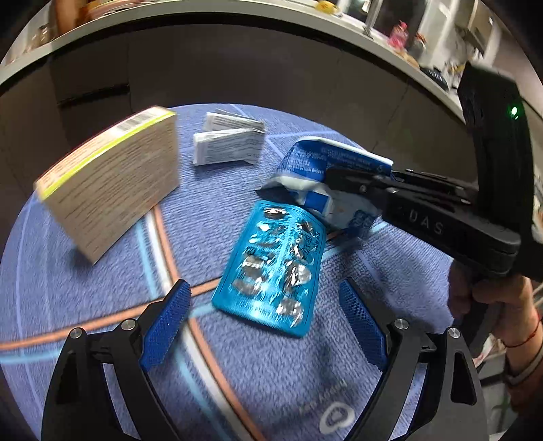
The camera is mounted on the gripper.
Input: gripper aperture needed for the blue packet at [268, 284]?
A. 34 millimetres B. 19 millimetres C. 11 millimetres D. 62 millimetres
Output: D.
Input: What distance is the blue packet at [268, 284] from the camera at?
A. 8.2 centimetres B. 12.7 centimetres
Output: B.
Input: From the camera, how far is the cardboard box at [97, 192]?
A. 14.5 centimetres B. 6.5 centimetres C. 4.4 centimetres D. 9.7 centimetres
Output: D.
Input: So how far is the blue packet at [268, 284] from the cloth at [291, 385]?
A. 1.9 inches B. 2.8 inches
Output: B.
